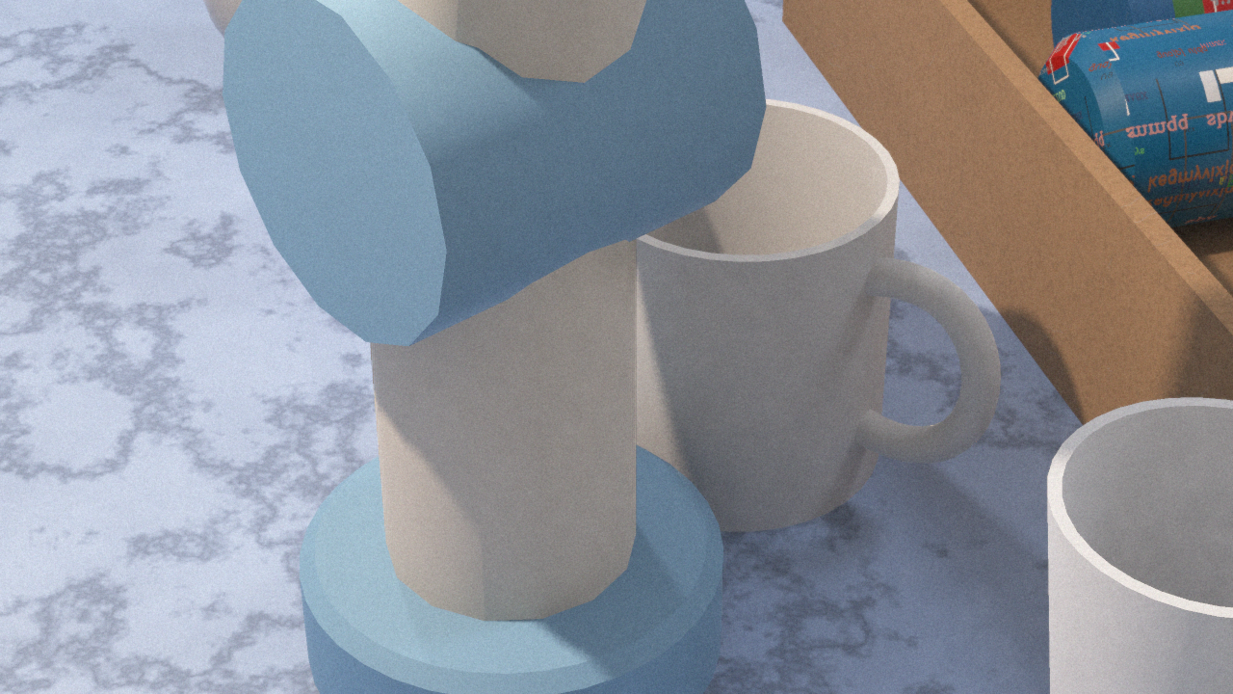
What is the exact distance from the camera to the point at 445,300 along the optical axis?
1.526 feet

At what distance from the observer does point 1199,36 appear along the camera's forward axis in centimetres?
71.1

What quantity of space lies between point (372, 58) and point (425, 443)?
4.23 inches

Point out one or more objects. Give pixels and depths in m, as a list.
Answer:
- mug (793, 331): 0.591 m

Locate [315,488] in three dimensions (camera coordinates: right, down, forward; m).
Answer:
(-0.082, 0.039, 0.643)

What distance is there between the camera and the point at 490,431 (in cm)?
51.5

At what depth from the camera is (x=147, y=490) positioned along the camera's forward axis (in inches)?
25.30

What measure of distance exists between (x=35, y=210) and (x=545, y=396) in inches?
12.10

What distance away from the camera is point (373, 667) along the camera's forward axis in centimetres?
54.0

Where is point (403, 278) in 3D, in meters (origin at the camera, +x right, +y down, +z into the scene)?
(-0.043, -0.014, 0.472)

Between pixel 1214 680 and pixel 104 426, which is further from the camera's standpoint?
pixel 104 426

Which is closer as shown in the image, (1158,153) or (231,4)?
(1158,153)

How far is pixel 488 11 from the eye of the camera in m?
0.450

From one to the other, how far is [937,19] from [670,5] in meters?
0.254

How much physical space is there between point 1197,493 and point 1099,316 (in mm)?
128

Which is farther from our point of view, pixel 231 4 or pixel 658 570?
pixel 231 4

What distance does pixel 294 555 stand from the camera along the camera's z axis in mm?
620

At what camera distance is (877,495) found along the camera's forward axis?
63.9 centimetres
